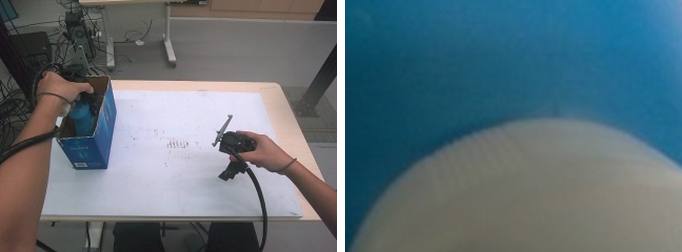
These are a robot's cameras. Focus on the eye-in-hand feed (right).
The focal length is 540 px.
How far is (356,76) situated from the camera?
0.072m

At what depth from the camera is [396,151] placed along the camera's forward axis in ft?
0.239

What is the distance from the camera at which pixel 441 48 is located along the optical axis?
73mm

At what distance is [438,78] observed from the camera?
0.073 metres

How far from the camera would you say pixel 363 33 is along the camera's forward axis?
7.3 centimetres

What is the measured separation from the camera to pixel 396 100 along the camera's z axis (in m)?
0.072

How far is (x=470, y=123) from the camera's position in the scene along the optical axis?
0.073 metres

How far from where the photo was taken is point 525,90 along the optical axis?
0.245 ft

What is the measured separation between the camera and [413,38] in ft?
0.238
